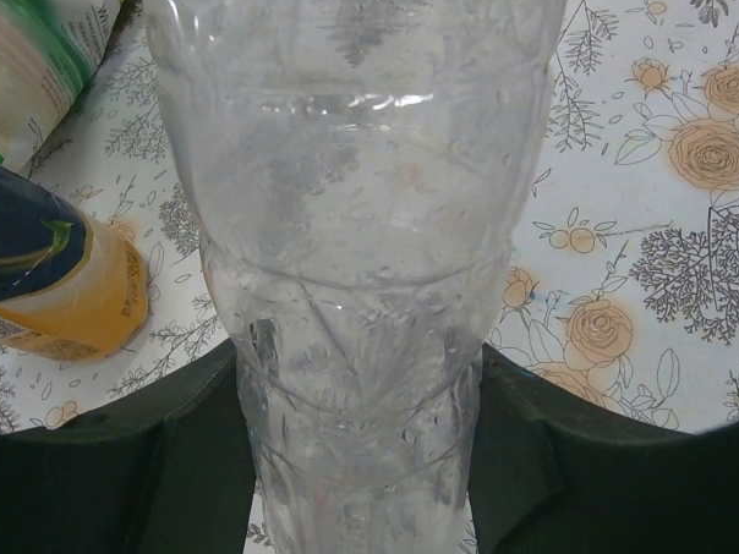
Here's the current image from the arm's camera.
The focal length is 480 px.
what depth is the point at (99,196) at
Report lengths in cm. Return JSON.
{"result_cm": 27.3}
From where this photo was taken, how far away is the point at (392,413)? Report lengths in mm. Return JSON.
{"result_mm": 87}
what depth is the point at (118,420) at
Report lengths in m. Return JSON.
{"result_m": 0.073}
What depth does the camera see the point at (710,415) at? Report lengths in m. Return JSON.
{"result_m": 0.188}
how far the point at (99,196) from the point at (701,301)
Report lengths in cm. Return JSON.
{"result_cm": 31.0}
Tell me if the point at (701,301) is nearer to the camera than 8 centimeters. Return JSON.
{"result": false}
